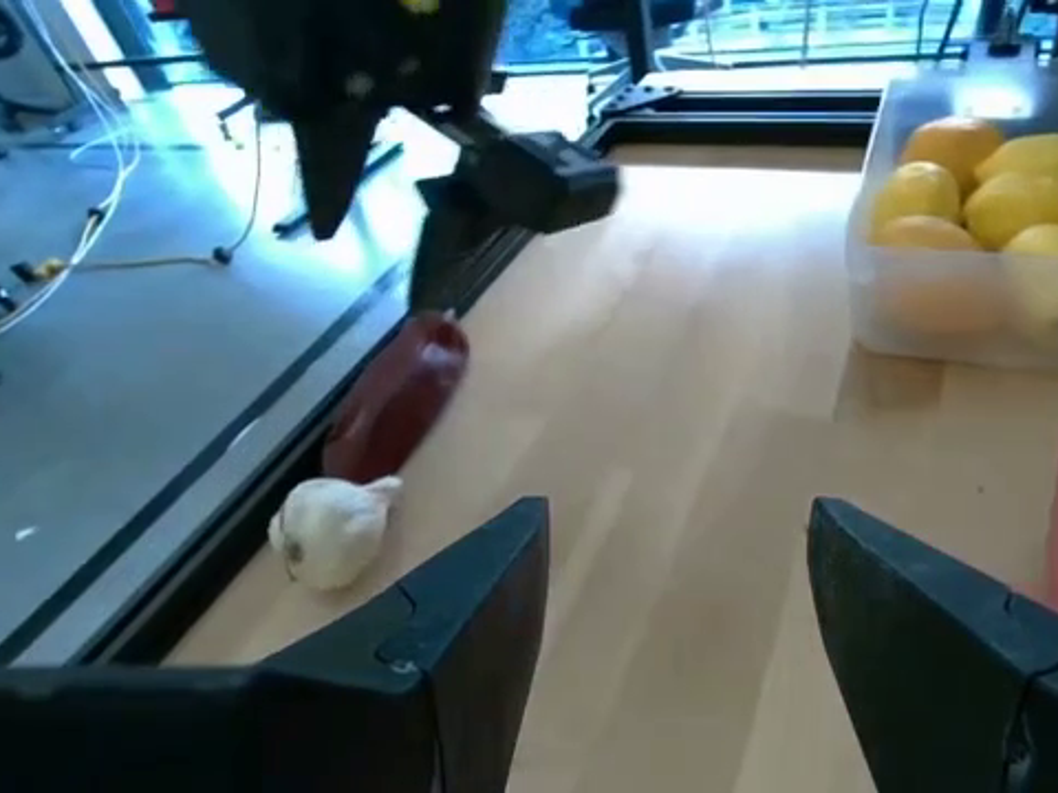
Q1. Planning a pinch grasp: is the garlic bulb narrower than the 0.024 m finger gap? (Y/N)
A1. N

